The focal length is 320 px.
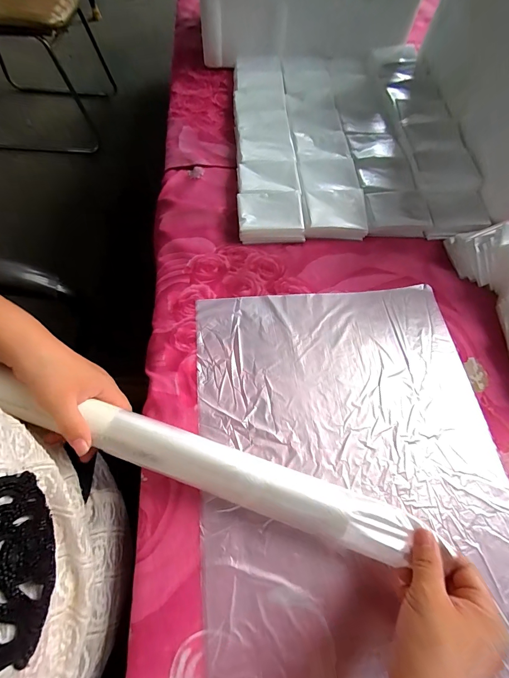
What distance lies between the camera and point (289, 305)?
1.313ft

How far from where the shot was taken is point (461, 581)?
0.778 ft

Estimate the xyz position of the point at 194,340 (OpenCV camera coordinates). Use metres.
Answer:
(-0.070, 0.002, 0.373)

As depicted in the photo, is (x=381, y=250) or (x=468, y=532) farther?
(x=381, y=250)

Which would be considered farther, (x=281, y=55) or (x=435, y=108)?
(x=281, y=55)

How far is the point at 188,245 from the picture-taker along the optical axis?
16.98 inches

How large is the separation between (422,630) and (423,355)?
0.26 m

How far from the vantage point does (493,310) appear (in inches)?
16.03

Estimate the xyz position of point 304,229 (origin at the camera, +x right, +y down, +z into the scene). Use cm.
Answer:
(6.6, -14.6, 43.0)

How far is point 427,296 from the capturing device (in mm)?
414

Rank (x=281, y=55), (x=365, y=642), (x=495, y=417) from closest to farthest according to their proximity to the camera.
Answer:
(x=365, y=642) → (x=495, y=417) → (x=281, y=55)

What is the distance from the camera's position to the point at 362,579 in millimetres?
279

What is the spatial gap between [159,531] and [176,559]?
2.7 cm

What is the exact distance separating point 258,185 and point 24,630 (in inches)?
19.03

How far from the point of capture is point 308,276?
0.42 m

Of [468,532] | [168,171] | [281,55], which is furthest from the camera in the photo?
[281,55]

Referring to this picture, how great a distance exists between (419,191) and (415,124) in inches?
4.76

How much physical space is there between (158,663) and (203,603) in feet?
0.16

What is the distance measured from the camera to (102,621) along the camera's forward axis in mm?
280

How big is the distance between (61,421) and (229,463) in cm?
14.6

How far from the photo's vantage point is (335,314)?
39.8 cm

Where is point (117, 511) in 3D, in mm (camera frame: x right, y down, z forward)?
(-141, 178, 332)

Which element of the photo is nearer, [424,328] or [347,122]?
[424,328]
